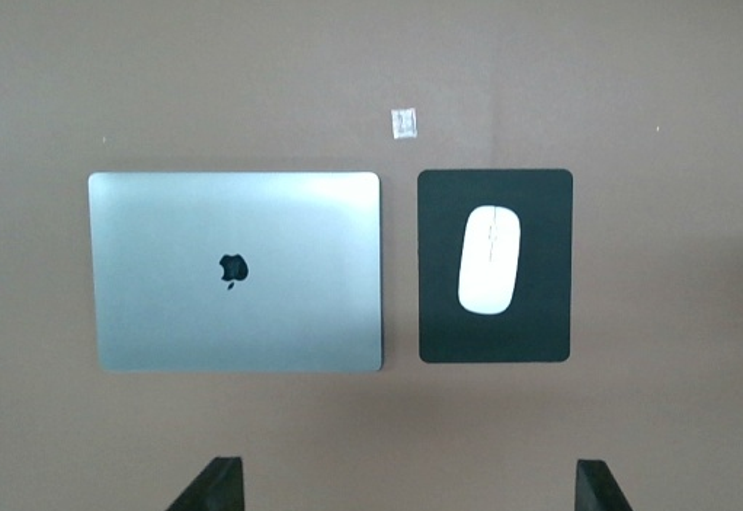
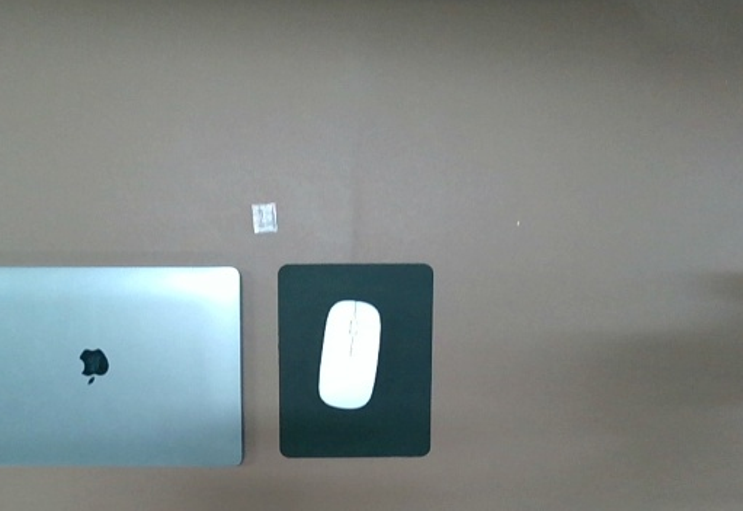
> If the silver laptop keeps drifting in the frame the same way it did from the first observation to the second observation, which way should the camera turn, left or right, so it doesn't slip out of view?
Left.
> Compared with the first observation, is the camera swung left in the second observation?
No.
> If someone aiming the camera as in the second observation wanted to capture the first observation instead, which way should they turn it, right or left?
Left.
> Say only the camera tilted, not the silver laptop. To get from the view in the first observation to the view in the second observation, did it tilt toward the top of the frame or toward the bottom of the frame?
Toward the top of the frame.
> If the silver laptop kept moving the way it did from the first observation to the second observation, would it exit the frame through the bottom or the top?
The bottom.
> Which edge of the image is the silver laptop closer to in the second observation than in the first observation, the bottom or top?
Bottom.
